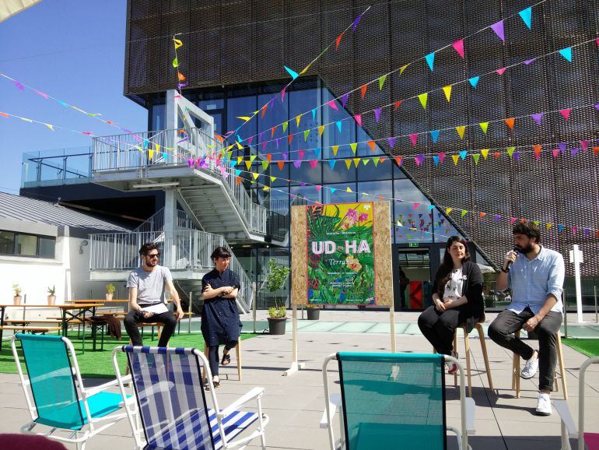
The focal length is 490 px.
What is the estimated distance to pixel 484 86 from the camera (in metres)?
18.3

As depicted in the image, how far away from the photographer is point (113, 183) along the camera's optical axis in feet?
51.6

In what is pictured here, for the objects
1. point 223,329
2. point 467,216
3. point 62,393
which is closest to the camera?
point 62,393

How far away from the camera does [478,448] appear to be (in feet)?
11.2

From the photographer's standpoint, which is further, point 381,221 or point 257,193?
point 257,193

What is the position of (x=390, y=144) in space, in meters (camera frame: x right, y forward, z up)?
(3.23, 17.31, 2.87)

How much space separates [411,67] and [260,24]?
22.1 feet

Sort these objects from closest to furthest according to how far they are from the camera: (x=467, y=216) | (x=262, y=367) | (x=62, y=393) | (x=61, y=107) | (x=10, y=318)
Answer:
1. (x=62, y=393)
2. (x=262, y=367)
3. (x=61, y=107)
4. (x=10, y=318)
5. (x=467, y=216)

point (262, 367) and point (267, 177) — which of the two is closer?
point (262, 367)

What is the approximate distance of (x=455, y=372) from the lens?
17.2 feet

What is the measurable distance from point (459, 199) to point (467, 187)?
22.4 inches

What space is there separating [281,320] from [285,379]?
533cm

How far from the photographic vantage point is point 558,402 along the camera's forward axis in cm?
251

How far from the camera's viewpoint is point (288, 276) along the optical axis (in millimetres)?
20203

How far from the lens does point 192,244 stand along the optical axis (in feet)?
50.0

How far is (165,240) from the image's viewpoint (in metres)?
14.8

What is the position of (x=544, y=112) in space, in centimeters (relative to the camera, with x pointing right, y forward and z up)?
(869, 1727, 399)

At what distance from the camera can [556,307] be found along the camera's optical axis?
479 cm

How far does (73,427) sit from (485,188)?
1743 cm

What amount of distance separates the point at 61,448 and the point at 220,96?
21593 mm

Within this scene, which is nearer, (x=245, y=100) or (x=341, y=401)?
(x=341, y=401)

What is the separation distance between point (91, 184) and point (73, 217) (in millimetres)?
3059

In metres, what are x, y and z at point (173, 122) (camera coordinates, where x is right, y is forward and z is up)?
(-3.97, 15.28, 3.21)
